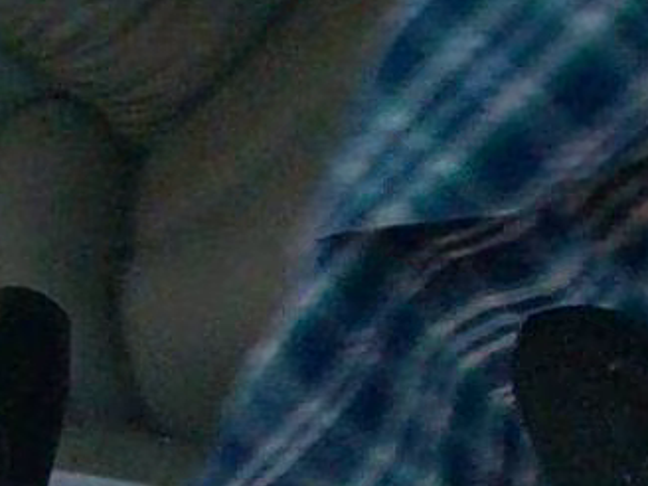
Comparing how far pixel (265, 68) and pixel (639, 425) are from the camera, the nearer is pixel (639, 425).
Between pixel (178, 238) and pixel (619, 364), the one closer to the camera is pixel (619, 364).
The estimated depth of pixel (621, 441) from the camera is 7.9cm.
The camera sees pixel (575, 445) at a depth of 8.7cm.
